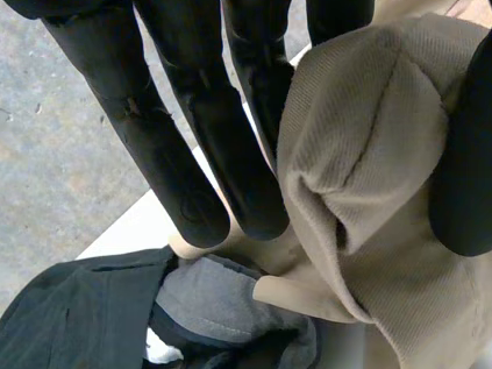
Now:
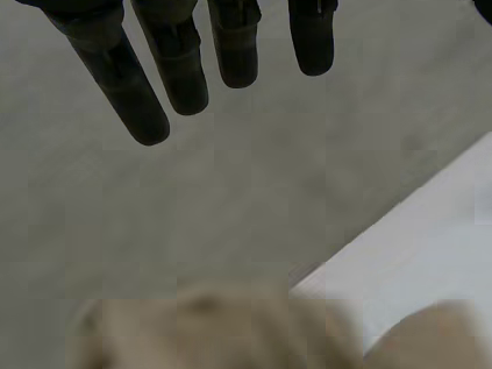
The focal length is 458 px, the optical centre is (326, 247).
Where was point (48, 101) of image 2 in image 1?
out of view
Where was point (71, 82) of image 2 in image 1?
out of view
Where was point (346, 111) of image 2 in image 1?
out of view
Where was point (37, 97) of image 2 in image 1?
out of view
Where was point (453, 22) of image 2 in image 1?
out of view
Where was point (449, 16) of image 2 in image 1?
out of view
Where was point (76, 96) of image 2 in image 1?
out of view
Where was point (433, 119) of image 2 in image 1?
out of view
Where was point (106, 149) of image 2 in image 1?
out of view
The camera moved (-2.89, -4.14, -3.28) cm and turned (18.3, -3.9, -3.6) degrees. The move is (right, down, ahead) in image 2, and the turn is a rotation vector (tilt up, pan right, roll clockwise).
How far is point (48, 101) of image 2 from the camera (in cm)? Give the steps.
Match in image 1: out of view, so can't triangulate
Estimated depth ≈ 53.1 cm
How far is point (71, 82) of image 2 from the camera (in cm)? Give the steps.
Match in image 1: out of view, so can't triangulate
Estimated depth ≈ 53.8 cm
